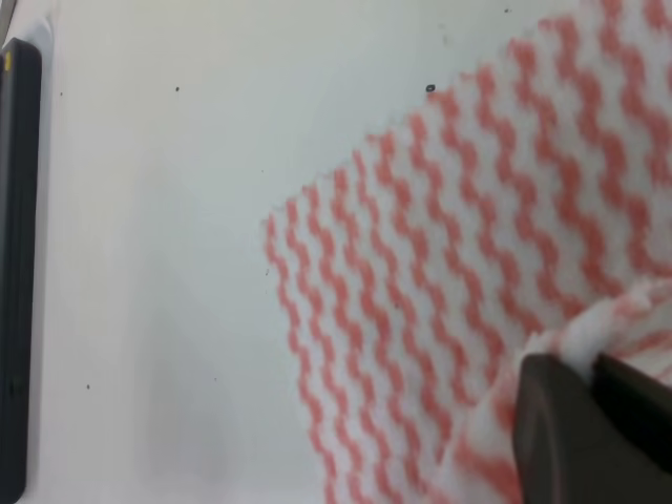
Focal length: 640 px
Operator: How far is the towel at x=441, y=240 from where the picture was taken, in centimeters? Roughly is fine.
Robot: 23 cm
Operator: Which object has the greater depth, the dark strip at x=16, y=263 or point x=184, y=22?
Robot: the dark strip at x=16, y=263
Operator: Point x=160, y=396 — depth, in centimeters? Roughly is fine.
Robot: 34 cm
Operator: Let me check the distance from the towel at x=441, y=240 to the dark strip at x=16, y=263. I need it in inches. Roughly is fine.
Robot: 14 in
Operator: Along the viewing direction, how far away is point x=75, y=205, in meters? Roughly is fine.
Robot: 0.43 m
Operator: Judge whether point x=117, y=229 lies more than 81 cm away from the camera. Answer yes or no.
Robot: no
